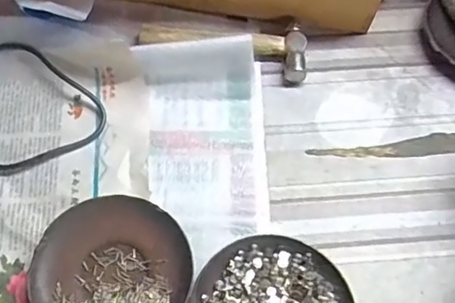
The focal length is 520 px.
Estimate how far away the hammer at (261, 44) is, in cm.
48.9
